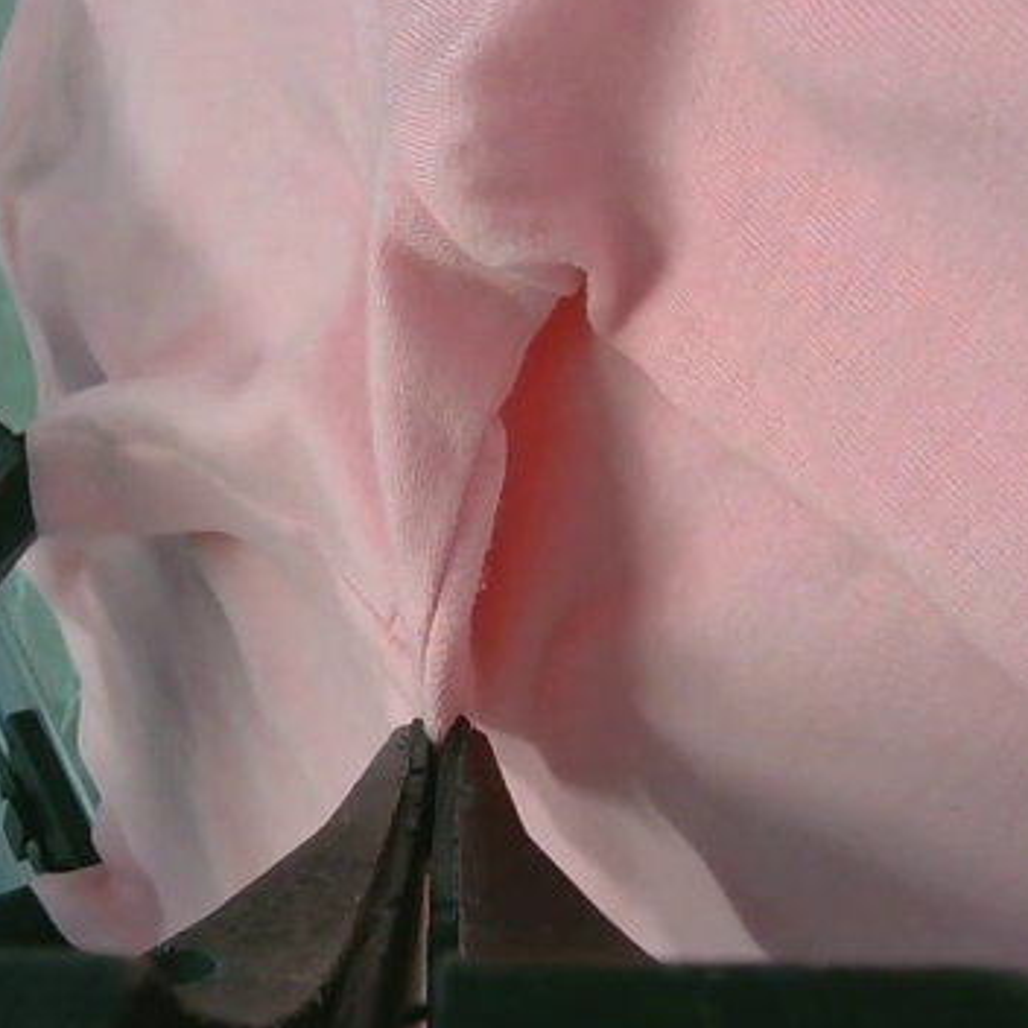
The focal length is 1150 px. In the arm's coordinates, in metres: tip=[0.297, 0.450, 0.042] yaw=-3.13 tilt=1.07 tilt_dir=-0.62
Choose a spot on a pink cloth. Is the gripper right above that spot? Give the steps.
Pink cloth: at (792, 369)
Where the gripper would land: (573, 714)
Gap right in the image ≈ 0.038 m
Gap up in the image ≈ 0.052 m
Image right, in the arm's axes = (cos(yaw), sin(yaw)) = (cos(-3.13), sin(-3.13)) = (-1.000, -0.012)
Image up, in the arm's axes = (-sin(yaw), cos(yaw)) = (0.012, -1.000)
Move = gap right × image right + gap up × image up = 0.038 × (-1.000, -0.012) + 0.052 × (0.012, -1.000) = (-0.037, -0.052) m
New position = tip + move = (0.297, 0.450) + (-0.037, -0.052) = (0.260, 0.398) m
Length of the move = √((-0.037)² + (-0.052)²) = 0.064 m
Lined up (within 0.02 m)? 0.064 ≥ 0.02, so no
